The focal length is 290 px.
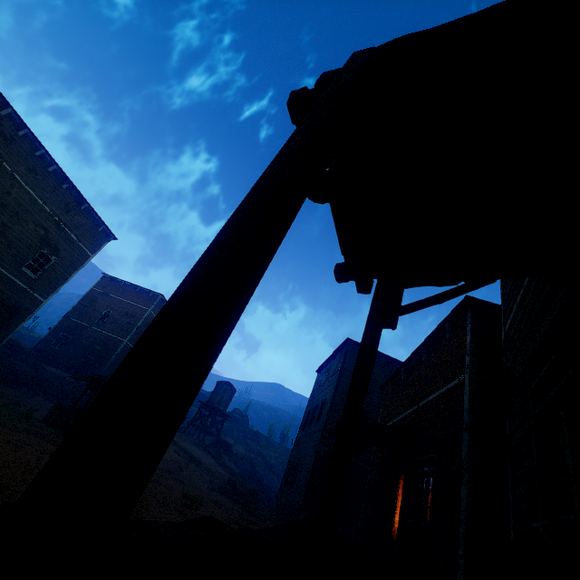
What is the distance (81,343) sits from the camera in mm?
29453

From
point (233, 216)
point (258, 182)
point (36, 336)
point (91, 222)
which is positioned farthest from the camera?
point (36, 336)

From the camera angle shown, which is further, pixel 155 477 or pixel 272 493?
pixel 272 493

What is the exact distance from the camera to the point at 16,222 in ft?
51.9

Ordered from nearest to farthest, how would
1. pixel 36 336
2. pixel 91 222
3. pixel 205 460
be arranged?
1. pixel 91 222
2. pixel 205 460
3. pixel 36 336

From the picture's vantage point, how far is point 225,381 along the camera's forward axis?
111 feet

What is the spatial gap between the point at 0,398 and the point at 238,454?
30.3 metres

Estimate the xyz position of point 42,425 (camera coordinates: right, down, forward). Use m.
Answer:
(-8.10, 4.43, 9.48)

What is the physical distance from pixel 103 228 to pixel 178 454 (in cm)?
1661

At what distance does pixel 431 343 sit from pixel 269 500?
2584 cm

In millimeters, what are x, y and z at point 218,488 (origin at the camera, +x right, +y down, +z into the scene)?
(-4320, 12079, 17609)

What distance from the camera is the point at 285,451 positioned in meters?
47.8

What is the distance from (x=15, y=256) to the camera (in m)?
16.1

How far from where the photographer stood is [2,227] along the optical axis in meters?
15.3

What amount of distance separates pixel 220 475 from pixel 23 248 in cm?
1996

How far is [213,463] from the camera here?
24906 mm

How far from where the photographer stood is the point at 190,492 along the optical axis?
10742 mm

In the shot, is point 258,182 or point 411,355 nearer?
point 258,182

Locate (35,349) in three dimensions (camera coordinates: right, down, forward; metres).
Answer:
(-25.30, 5.91, 28.86)

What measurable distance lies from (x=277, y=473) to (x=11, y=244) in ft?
123

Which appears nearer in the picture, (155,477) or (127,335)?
(155,477)

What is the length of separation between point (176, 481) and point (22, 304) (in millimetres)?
13751

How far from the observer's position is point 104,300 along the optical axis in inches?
1276
